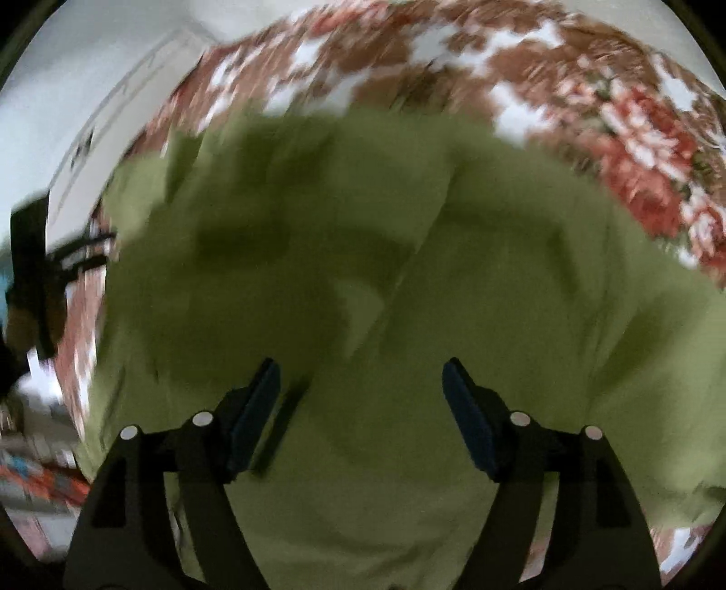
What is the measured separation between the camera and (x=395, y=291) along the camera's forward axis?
0.732ft

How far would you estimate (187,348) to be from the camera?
0.27 metres

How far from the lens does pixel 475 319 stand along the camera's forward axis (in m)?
0.20

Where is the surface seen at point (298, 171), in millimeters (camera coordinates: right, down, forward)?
(-75, -142, 296)

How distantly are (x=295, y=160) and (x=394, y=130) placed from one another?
0.12 meters

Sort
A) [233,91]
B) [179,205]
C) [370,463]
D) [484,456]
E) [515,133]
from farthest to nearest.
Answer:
[233,91] > [179,205] > [515,133] > [370,463] > [484,456]

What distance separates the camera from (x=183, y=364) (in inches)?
10.39

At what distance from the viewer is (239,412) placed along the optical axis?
3.04 inches

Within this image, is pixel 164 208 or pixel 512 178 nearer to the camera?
pixel 512 178

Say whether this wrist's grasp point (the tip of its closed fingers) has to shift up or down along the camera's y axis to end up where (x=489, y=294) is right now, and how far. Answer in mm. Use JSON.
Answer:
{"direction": "up", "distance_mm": 36}

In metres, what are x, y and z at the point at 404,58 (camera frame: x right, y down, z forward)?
(0.068, -0.392, 0.338)

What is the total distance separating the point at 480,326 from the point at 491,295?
26 mm

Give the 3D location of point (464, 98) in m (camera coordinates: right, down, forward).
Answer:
(0.131, -0.253, 0.279)

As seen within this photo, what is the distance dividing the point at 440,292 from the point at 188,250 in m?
0.32

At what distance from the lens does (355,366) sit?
0.701 ft

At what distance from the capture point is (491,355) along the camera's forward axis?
0.18 metres

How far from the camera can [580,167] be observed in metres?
0.21

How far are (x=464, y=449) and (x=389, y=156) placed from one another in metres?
0.27

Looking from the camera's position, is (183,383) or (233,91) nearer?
(183,383)

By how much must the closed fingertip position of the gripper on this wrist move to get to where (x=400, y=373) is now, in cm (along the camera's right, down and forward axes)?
(2.7, 2.3, 7.2)

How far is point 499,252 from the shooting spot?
0.20m

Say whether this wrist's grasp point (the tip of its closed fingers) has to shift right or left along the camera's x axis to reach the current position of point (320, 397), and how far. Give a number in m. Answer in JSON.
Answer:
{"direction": "left", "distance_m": 0.036}

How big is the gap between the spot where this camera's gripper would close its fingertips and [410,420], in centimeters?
8.8

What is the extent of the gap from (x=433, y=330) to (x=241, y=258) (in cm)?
21.5

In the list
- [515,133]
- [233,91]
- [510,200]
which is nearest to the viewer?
[510,200]

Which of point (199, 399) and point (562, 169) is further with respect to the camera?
point (199, 399)

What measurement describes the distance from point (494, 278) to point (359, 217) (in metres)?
0.13
